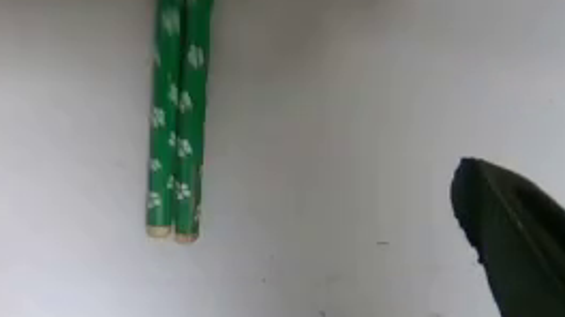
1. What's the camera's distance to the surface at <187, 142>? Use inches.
Approx. 7 in.
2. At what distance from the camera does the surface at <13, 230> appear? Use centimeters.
Approx. 19 cm.
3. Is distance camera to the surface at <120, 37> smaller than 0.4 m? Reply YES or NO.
YES.
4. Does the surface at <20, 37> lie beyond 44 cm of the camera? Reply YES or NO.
NO.
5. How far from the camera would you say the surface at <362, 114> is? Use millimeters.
Approx. 202 mm.
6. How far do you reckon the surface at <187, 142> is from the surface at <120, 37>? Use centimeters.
Approx. 3 cm.
